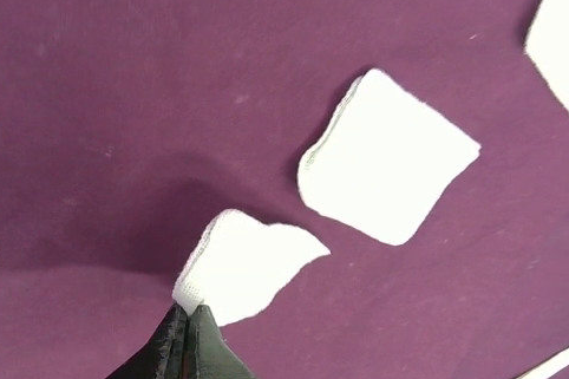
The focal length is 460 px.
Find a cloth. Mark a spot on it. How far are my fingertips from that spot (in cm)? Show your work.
Where the fingertips would meet: at (192, 310), depth ~ 14.8 cm
Cloth: at (387, 156), depth ~ 15.8 cm
Forward = object depth - fingertip depth = 15.8 - 14.8 = 1.0 cm
Right of the fingertips ~ 6.7 cm
Down from the fingertips ~ -5.1 cm
Straight-line distance = sqrt(forward**2 + right**2 + down**2) = sqrt(1.0**2 + 6.7**2 + (-5.1)**2) = 8.5 cm
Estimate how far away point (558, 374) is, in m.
0.347
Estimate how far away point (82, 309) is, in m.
0.162
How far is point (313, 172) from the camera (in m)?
0.153
